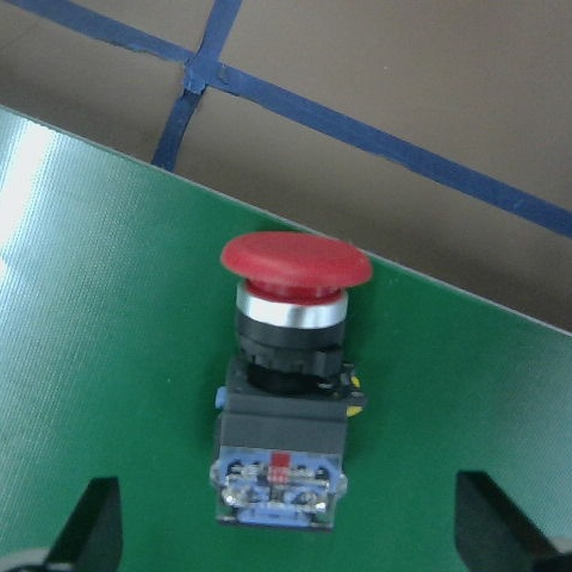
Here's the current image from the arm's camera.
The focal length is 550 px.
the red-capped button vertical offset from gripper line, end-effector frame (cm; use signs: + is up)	6.4
